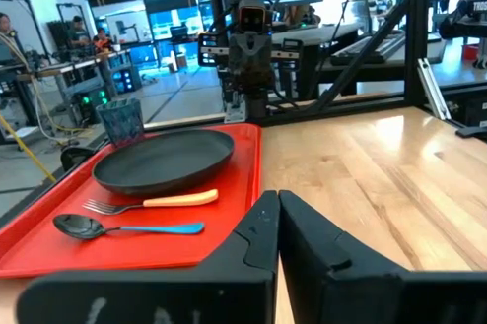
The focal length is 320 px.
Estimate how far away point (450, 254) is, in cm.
31.0
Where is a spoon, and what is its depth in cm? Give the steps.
Pixel: (78, 226)
Edges: (54, 224), (190, 234)
Size in the image = √((190 - 54)² + (234 - 224)²) = 136 px
Real size ≈ 18.0 cm
Distance = focal length × real size / size in the image = 320 × 18.0 / 136 = 42.4 cm
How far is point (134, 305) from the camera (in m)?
0.036
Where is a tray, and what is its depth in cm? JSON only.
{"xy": [30, 250], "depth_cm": 42.3}
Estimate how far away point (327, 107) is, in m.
0.764
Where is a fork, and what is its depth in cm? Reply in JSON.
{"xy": [204, 197], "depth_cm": 46.1}
